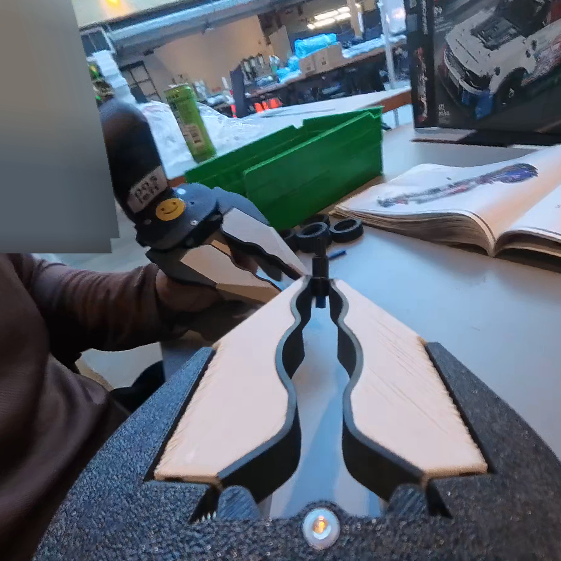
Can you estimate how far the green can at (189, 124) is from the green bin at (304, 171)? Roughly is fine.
About 16 inches, straight-line.
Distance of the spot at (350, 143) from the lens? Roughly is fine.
21 inches.
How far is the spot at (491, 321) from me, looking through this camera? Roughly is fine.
Around 9 inches.
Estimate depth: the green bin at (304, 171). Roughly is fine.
Maybe 20 inches.
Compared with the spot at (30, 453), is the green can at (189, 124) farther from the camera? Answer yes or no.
yes
